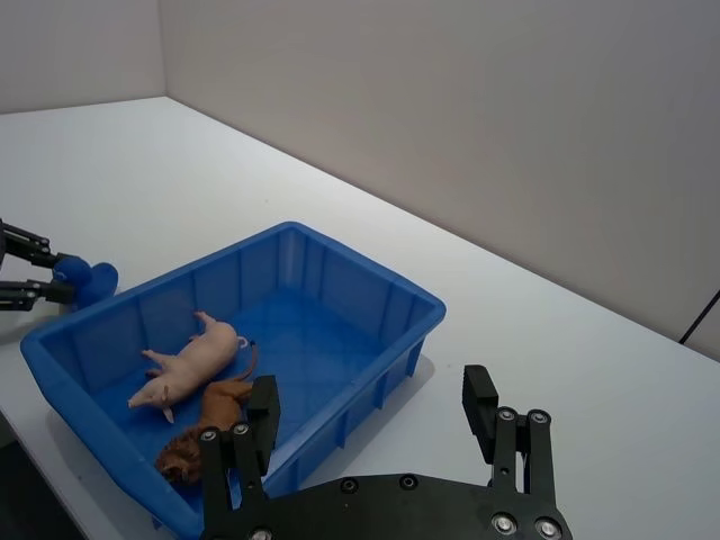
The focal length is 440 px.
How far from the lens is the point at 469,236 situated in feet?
1.983

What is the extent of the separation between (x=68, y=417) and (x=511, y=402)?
0.321 m

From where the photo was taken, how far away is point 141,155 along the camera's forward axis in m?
0.671

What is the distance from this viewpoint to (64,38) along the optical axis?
2.438ft

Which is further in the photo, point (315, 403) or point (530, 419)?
point (315, 403)

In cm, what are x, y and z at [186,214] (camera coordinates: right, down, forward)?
(-21.6, -7.1, 55.6)

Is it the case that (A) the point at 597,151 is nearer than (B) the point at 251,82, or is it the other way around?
(A) the point at 597,151

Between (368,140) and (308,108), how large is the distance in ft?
0.407

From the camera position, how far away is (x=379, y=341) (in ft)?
1.350

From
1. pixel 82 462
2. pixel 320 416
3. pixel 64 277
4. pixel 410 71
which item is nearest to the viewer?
pixel 320 416

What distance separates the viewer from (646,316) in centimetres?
49.9

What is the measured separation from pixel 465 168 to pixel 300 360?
0.338 m

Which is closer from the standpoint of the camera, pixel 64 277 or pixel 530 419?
pixel 530 419

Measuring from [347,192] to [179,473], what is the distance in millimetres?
476

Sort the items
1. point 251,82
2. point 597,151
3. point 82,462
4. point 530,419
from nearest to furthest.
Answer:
point 530,419
point 82,462
point 597,151
point 251,82

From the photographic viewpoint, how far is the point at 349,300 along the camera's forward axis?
0.417 m

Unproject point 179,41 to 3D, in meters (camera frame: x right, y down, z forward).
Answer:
(-0.339, -0.438, 0.837)

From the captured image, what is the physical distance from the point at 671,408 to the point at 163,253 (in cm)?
52.3

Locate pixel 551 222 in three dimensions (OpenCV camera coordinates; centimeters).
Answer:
(23.1, -5.8, 52.6)

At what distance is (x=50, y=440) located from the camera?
0.296 metres

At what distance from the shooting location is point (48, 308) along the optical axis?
0.393m

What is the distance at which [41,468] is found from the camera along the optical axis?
0.281 m

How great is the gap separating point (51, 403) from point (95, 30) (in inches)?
30.63
